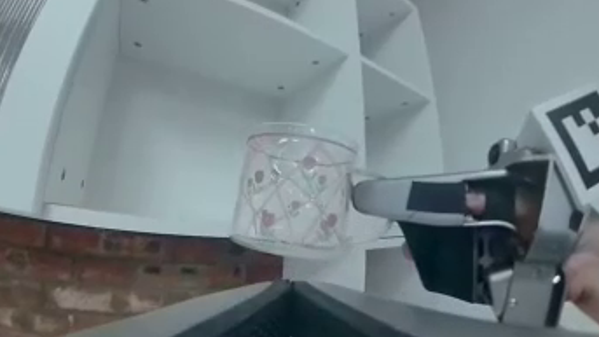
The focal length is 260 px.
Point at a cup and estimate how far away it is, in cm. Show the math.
Position in the image: (299, 171)
Edges: (305, 258), (325, 135)
Size in the image = √((325 - 305)² + (258 - 135)²) = 125 px
Actual size ≈ 8.1 cm
Distance from the camera = focal length × actual size / size in the image = 260 × 8.1 / 125 = 16.8 cm
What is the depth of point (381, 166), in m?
0.698
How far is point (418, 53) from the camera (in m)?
0.672
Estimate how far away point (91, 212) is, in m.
0.221
